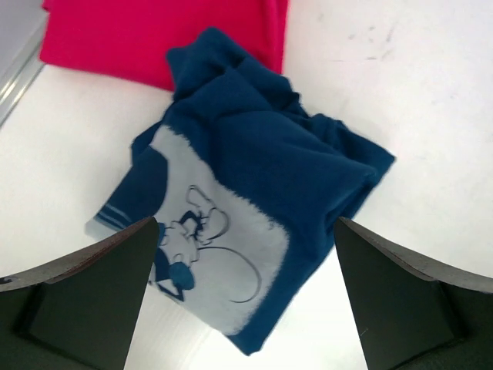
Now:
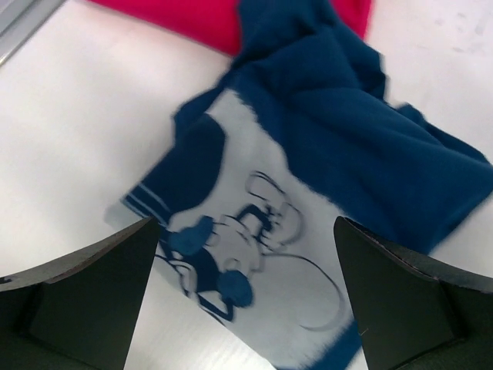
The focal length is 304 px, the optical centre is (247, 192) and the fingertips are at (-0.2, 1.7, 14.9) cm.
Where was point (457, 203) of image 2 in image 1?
[334, 197]
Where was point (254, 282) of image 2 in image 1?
[193, 270]
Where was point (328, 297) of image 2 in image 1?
[247, 277]
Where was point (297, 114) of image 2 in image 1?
[218, 137]
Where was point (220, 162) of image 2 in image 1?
[166, 180]
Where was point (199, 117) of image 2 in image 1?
[145, 148]
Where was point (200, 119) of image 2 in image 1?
[145, 150]
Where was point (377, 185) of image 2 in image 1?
[283, 187]
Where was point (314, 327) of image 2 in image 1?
[240, 301]
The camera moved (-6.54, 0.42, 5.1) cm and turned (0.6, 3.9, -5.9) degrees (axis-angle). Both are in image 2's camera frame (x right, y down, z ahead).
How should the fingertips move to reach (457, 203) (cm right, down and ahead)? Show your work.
Match in image 1: (334, 197)
Lens distortion: small
Without the rotation = (334, 197) rotated by (-0.6, -3.9, 5.9) degrees = (311, 208)
Shift in x = 311 − 457 = -146 px
Pixels from centre = 311 − 247 = 64 px
Depth = (focal length × move right − pixels from centre × move ahead) ÷ shift = (304 × (-6.54) − 64 × 5.1) ÷ (-146) = (-1988.16 − 326.4) ÷ (-146) = -2314.56 ÷ (-146) = 15.9 cm
Right of the camera = (x − centre x) × depth ÷ focal length = (457 − 247) × 15.9 ÷ 304 = 11.0 cm
Down from the camera = (y − centre y) × depth ÷ focal length = (203 − 192) × 15.9 ÷ 304 = 0.6 cm
From the fingertips = (right, down, depth) − fingertips = (11.0, 0.6, 15.9) − (-0.2, 1.7, 14.9) = (11.2, -1.1, 1.0) cm
Between the fingers? no
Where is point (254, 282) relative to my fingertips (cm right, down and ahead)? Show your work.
Match in image 1: (193, 270)
Lens distortion: small
Without the rotation = (193, 270) rotated by (-0.6, -3.9, 5.9) degrees = (163, 267)
Shift in x = 163 − 254 = -91 px
Pixels from centre = 163 − 247 = -84 px
Depth = (focal length × move right − pixels from centre × move ahead) ÷ shift = (304 × (-6.54) − (-84) × 5.1) ÷ (-91) = (-1988.16 − (-428.4)) ÷ (-91) = -1559.76 ÷ (-91) = 17.1 cm
Right of the camera = (x − centre x) × depth ÷ focal length = (254 − 247) × 17.1 ÷ 304 = 0.4 cm
Down from the camera = (y − centre y) × depth ÷ focal length = (282 − 192) × 17.1 ÷ 304 = 5.1 cm
From the fingertips = (right, down, depth) − fingertips = (0.4, 5.1, 17.1) − (-0.2, 1.7, 14.9) = (0.6, 3.4, 2.2) cm
Between the fingers? no
